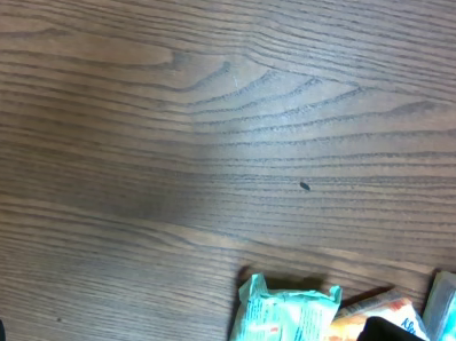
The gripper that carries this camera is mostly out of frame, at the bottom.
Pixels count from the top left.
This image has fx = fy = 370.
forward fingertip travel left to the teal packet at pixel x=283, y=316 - 134 millimeters
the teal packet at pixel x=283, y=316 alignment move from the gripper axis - Right: 77 millimeters, down: 119 millimeters
